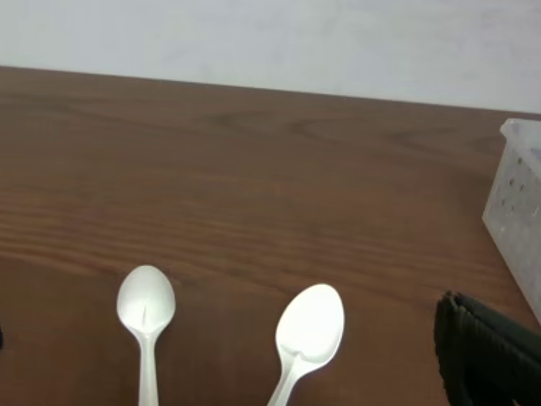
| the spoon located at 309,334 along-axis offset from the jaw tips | 132 millimetres. |
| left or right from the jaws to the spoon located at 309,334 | Right. |
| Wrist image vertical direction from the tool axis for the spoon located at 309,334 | Down. |
